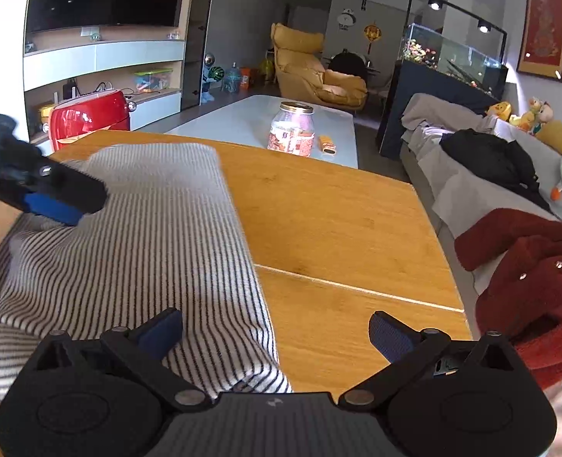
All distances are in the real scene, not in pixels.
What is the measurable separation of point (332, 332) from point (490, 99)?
2.612 meters

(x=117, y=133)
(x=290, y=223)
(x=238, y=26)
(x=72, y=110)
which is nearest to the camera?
(x=290, y=223)

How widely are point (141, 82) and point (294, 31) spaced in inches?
57.09

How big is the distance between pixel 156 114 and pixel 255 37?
10.209 ft

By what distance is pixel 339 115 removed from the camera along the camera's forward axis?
4.694 ft

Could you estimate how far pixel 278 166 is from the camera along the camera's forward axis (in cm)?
39.2

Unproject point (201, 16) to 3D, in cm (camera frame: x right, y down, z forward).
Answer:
(-76.7, -214.1, 223.1)

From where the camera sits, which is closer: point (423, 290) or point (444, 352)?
point (444, 352)

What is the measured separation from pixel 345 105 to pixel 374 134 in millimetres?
854

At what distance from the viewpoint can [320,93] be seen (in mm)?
2026

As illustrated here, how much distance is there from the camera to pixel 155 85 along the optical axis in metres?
2.234

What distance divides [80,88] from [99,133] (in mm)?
1820

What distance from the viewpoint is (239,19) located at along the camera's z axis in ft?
11.221

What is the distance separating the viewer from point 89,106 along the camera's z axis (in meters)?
0.584

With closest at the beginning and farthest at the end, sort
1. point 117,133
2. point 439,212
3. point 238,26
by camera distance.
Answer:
point 117,133 → point 439,212 → point 238,26

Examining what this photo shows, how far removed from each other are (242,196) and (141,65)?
2540 mm

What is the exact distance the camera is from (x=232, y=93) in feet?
12.145

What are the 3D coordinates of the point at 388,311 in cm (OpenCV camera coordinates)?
(8.3, 6.2, 20.4)

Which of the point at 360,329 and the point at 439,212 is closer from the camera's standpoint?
the point at 360,329

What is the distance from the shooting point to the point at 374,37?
4.563 metres

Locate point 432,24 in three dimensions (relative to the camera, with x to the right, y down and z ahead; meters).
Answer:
(2.107, -2.867, 2.837)

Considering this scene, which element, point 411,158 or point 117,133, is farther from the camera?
point 411,158

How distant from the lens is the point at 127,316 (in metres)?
0.138
